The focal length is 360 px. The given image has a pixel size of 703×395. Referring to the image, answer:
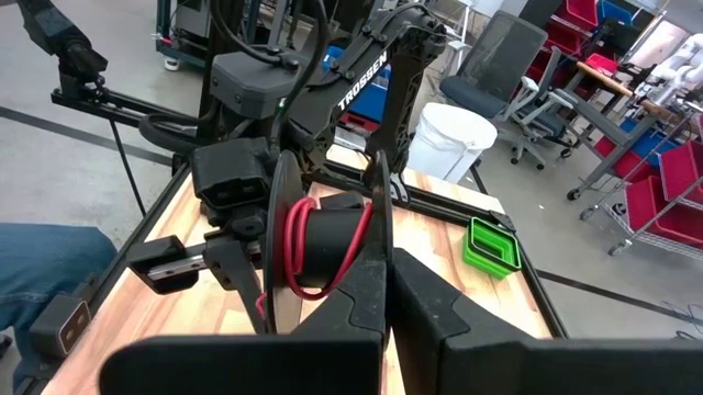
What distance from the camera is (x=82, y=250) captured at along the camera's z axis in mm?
561

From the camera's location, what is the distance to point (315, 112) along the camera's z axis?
0.391 metres

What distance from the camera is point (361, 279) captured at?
80 mm

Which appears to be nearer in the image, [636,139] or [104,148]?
[104,148]

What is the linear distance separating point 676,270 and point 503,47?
233.9 cm

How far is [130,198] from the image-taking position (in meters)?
1.547

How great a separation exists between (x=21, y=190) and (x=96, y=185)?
239mm

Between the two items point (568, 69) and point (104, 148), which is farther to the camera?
point (568, 69)

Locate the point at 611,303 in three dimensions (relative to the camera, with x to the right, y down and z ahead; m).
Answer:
(1.641, 0.663, 2.239)

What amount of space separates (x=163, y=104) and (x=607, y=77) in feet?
12.758

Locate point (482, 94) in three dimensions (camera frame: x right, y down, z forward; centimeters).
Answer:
(104.0, -84.0, 284.6)

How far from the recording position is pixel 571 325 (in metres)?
1.957

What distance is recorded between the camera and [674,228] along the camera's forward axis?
2607 mm

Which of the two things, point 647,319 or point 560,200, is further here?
point 560,200

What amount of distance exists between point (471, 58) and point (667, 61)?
145.7cm

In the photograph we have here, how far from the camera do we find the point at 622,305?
2272 millimetres

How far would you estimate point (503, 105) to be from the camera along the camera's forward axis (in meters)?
2.809
